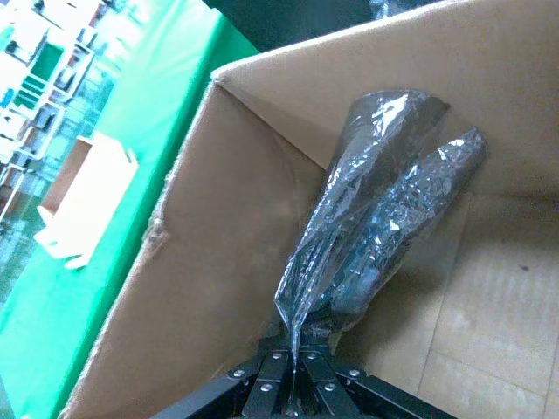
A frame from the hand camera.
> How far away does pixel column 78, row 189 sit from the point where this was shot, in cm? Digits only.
73.7
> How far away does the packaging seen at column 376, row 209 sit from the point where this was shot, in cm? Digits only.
19.2
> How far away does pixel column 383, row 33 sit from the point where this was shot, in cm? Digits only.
15.1
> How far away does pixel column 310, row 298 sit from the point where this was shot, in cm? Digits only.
18.0
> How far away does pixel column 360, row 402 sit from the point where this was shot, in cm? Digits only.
13.4
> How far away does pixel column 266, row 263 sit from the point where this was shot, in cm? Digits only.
28.3
